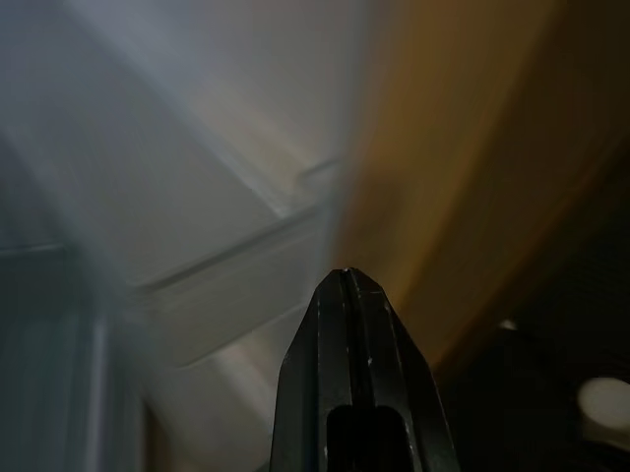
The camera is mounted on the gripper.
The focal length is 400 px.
Compute the depth of the spot at pixel (x=358, y=284) in camera coordinates.
8.5cm.
What's the range from the camera to the spot at pixel (x=435, y=400)?
6.8cm.
In this picture, how far from the camera is the spot at pixel (x=361, y=369)?
7.2cm.
How far do you reckon the spot at pixel (x=358, y=284) is from the spot at pixel (x=435, y=400)?
2.8cm.
Need to know the nearer one: the spot at pixel (x=351, y=317) or the spot at pixel (x=99, y=400).
The spot at pixel (x=351, y=317).
For this image, determine the depth of the spot at pixel (x=326, y=350).
7.5cm.
Taking 20cm as the threshold, is the spot at pixel (x=380, y=322) beyond it from the camera? (Y/N)
N.
How far are the spot at pixel (x=99, y=400) and the spot at pixel (x=380, y=322) from each other?
50.6cm.
